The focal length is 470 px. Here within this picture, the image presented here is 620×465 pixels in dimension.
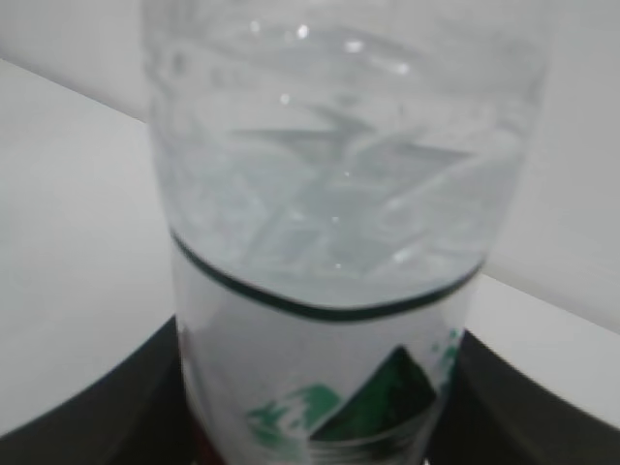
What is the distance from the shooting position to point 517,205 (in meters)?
0.393

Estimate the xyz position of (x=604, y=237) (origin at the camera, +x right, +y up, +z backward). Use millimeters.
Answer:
(223, -17, -366)

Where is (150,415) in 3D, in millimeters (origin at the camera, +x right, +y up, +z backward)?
(-25, -31, -73)

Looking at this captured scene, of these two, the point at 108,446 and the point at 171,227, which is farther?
the point at 171,227

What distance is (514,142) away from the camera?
14.49 inches

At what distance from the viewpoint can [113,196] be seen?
1.468 ft

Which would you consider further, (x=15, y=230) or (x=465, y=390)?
(x=15, y=230)

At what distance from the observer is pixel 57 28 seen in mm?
637

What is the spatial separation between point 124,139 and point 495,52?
406 millimetres

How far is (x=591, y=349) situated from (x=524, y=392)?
330mm

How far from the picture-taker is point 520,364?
1.081 ft

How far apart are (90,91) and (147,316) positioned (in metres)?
0.448

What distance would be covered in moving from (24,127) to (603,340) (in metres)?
0.610

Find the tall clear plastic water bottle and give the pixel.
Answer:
[340,223]

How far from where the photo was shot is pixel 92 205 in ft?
1.408

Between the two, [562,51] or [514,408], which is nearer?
[514,408]

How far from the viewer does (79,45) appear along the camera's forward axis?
62.6 centimetres

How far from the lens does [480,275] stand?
0.414 metres
